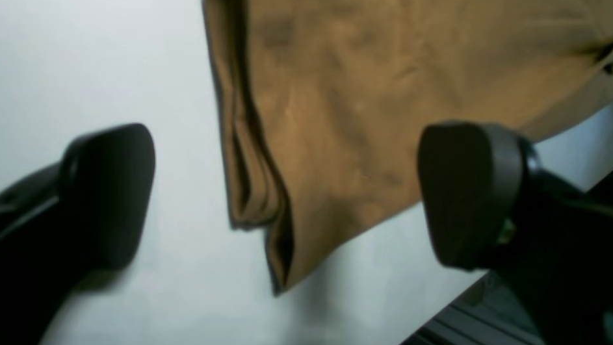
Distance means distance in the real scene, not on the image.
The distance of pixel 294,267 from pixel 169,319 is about 54 mm.
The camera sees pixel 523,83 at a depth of 281 mm.
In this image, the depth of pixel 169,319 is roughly 136 mm.
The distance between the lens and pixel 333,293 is 188 mm.
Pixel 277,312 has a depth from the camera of 168 mm.
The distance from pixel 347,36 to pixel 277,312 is 134 mm.
